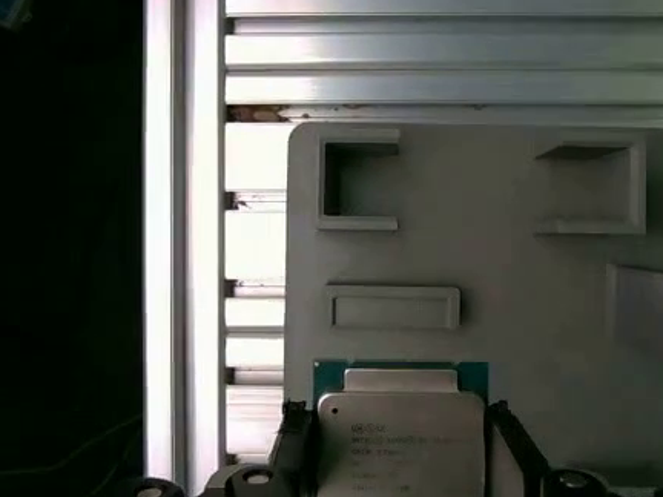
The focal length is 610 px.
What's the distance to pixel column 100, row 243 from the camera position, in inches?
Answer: About 44.4 inches from the camera.
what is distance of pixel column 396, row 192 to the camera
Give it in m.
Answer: Looks like 0.268 metres.
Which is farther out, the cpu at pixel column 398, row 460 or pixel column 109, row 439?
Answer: Pixel column 109, row 439, by depth.
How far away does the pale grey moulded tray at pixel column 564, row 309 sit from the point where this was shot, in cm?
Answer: It's roughly 26.3 centimetres from the lens.
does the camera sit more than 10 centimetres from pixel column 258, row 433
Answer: yes
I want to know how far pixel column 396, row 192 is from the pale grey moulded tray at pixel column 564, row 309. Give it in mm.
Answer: Around 90 millimetres.
